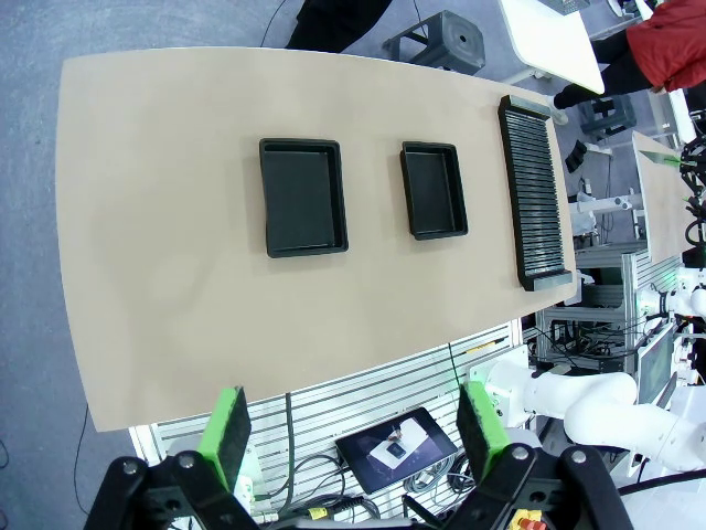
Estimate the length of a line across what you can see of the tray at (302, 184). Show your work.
Physical span ≈ 13.3 cm
Edge pixels: (264, 198), (342, 192)
Apparent span = √((342 - 264)² + (198 - 192)²) = 78 px
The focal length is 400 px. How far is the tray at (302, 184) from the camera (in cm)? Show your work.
Depth = focal length · physical span / apparent span = 400 · 13.3 / 78 = 68.2 cm
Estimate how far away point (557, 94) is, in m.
2.38
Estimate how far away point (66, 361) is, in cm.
114.1
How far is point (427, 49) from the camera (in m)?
1.53
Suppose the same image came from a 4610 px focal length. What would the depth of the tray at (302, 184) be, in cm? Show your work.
Depth = focal length · physical span / apparent span = 4610 · 13.3 / 78 = 786.1 cm
